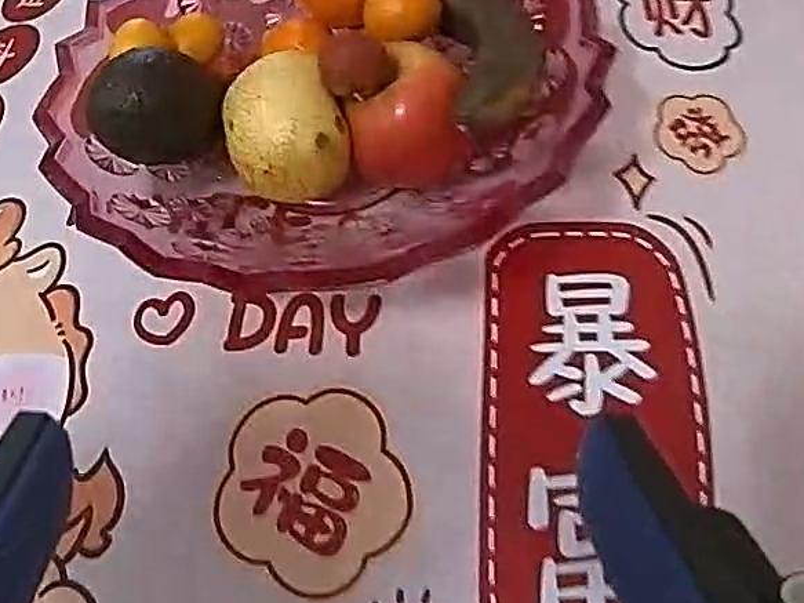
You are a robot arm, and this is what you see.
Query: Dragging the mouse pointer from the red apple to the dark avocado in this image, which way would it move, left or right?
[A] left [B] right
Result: A
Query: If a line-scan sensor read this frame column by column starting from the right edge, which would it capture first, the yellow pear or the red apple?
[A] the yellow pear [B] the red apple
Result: B
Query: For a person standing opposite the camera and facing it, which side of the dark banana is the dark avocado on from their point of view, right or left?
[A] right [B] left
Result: A
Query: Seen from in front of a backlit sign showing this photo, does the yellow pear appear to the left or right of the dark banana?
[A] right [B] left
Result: B
